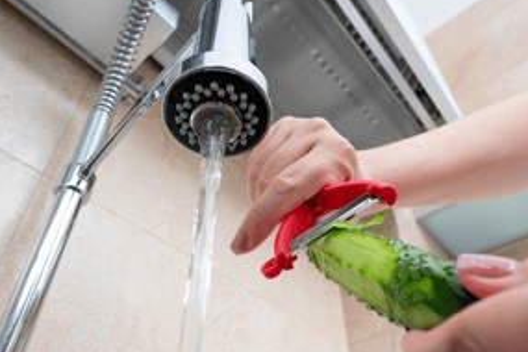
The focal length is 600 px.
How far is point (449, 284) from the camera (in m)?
0.180
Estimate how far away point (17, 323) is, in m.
0.419
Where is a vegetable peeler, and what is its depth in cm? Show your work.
Location: (323, 219)
Opposite edges: (262, 265), (380, 182)
Size in the image = √((380 − 262)² + (265 − 182)²) = 144 px
True size ≈ 7.3 cm
Distance from the camera = focal length × true size / size in the image = 600 × 7.3 / 144 = 30.4 cm
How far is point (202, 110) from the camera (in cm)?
41.8
